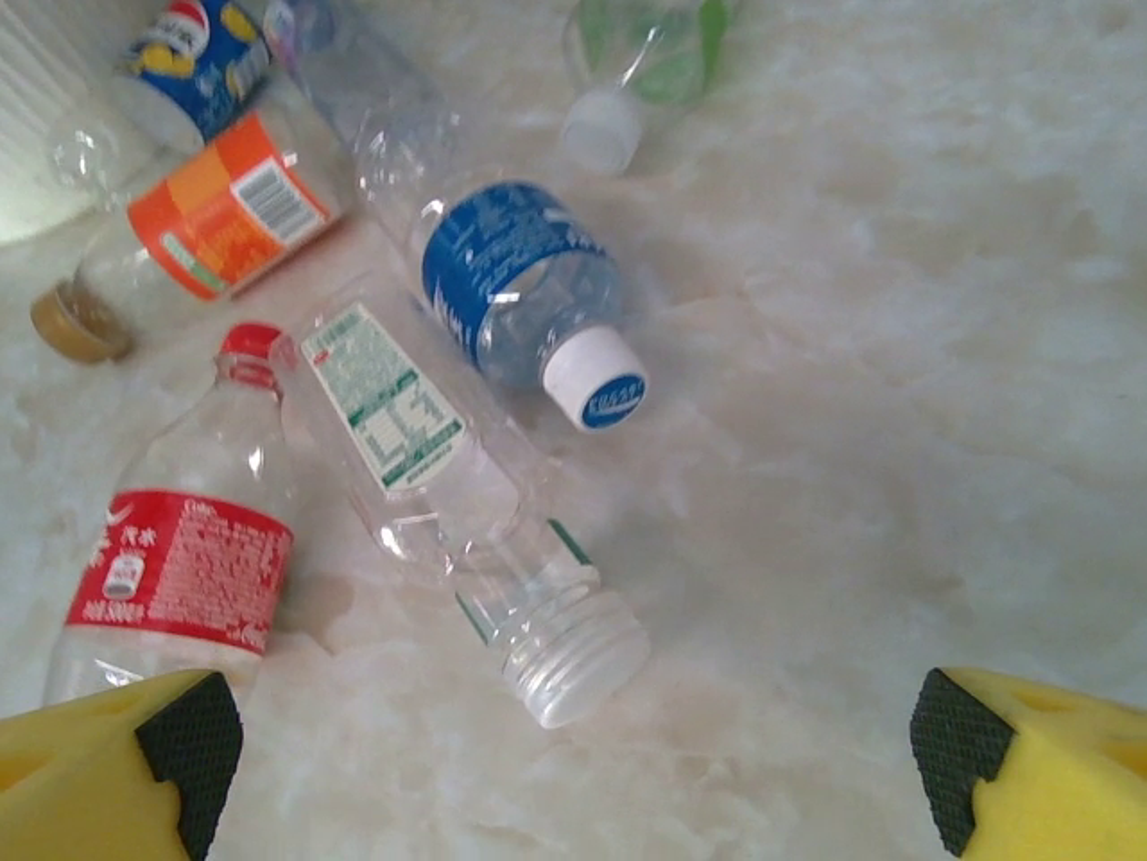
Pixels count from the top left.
| grip width for the white label at pixel (407,431) | 1.2 inches. |
| the brown cap depth from viewpoint | 13.2 inches. |
| depth to the green-printed bottle at pixel (638,54) | 11.9 inches. |
